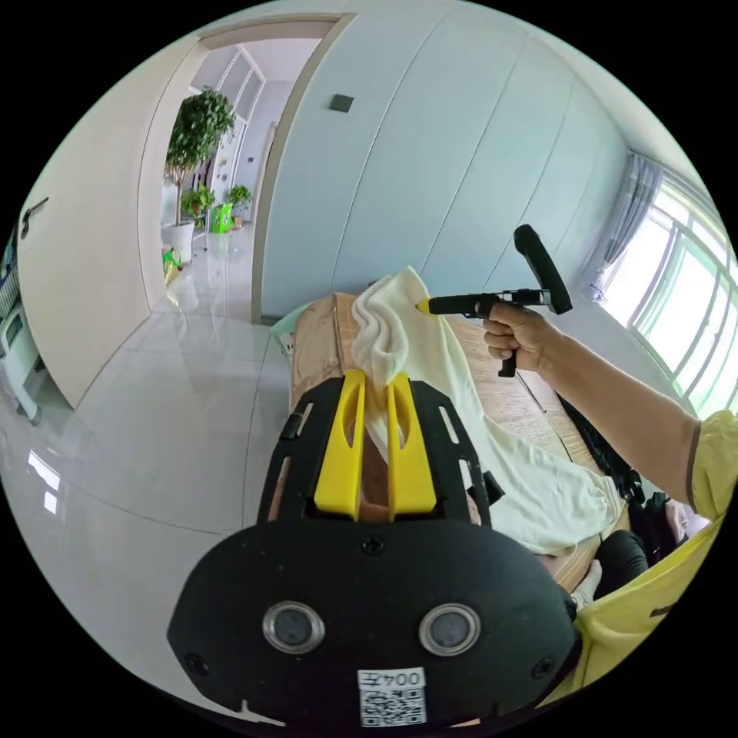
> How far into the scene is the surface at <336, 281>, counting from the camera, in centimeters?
Around 149.7 cm.
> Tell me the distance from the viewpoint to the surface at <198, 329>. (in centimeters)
Around 142.2 cm.
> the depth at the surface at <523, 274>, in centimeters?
Looks like 163.6 cm.
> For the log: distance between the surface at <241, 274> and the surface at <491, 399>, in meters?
approx 2.815 m
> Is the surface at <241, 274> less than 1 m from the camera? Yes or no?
no
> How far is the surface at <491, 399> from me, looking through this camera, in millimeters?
817 mm.
